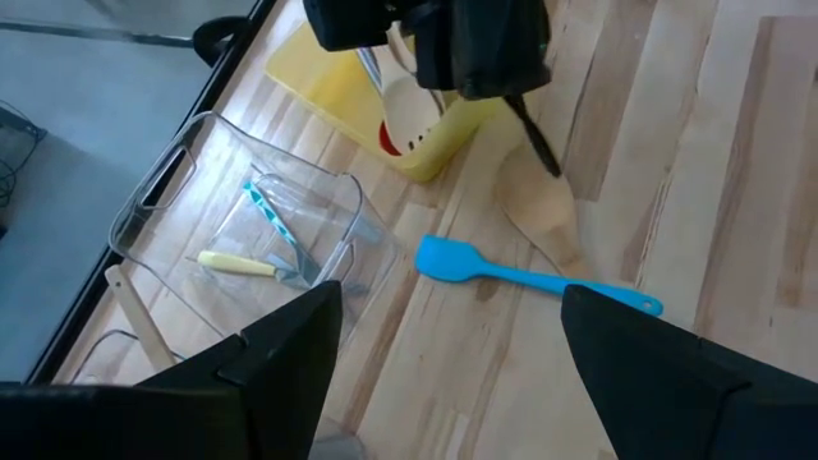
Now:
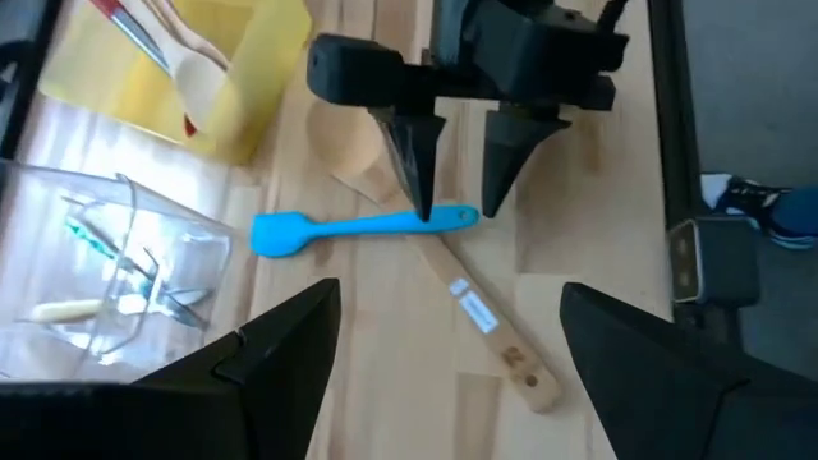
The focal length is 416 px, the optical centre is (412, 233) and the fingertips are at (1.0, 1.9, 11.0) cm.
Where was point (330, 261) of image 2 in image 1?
[491, 300]
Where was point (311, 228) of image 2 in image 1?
[480, 264]
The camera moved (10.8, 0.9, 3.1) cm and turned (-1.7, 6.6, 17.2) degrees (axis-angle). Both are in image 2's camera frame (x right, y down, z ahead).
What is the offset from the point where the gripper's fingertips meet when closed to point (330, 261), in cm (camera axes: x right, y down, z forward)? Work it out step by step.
Match in image 1: (491, 300)
Lens distortion: small
Without the rotation = (491, 300) rotated by (1.7, -6.6, -17.2) degrees = (457, 268)
Parallax in x = 457 - 330 = 127 px
Pixels from centre = 457 - 412 = 45 px
Depth = (focal length · move right - pixels from centre · move ahead) / parallax = (416 · 10.8 - 45 · 3.1) / 127 = (4492.8 - 139.5) / 127 = 4353.3 / 127 = 34.3 cm
Right of the camera = (x - centre x) · depth / focal length = (330 - 412) · 34.3 / 416 = -6.8 cm
Down from the camera = (y - centre y) · depth / focal length = (261 - 233) · 34.3 / 416 = 2.3 cm
Offset = (right, down, depth) - fingertips = (-6.8, 2.3, 34.3) - (1.0, 1.9, 11.0) = (-7.8, 0.4, 23.3) cm
Would closing now pinch that exact spot? no
